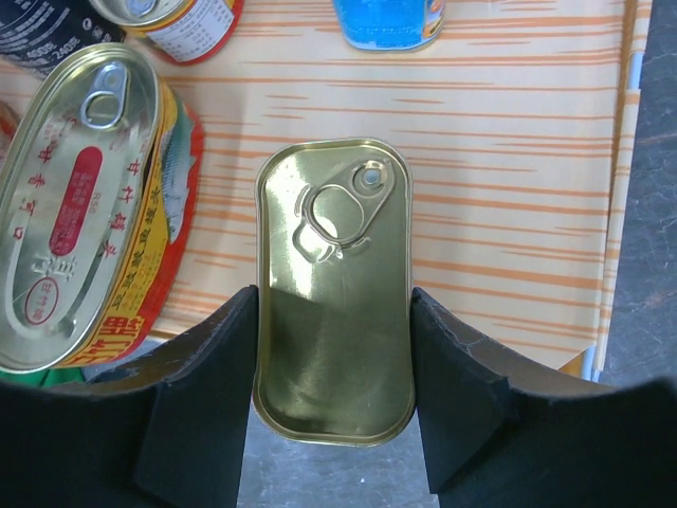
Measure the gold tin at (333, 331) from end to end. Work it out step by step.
Actual span ≈ 9.6 cm
Edge pixels: (333, 141), (333, 443)
Span in the image = 443 − 141 = 302 px
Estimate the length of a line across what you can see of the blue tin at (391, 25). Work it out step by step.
Actual span ≈ 4.6 cm
Edge pixels: (341, 25), (441, 25)
Span in the image = 441 − 341 = 100 px
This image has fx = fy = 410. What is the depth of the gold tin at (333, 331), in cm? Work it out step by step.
Distance = focal length × actual span / span in the image = 410 × 9.6 / 302 = 13.0 cm
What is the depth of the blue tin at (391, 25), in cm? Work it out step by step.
Distance = focal length × actual span / span in the image = 410 × 4.6 / 100 = 18.9 cm
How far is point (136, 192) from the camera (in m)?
0.167
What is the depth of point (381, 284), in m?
0.135
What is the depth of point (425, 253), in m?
0.184
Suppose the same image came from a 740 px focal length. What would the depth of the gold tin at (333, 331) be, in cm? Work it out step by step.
Distance = focal length × actual span / span in the image = 740 × 9.6 / 302 = 23.5 cm
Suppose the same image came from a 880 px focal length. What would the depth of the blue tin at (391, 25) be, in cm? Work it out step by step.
Distance = focal length × actual span / span in the image = 880 × 4.6 / 100 = 40.5 cm
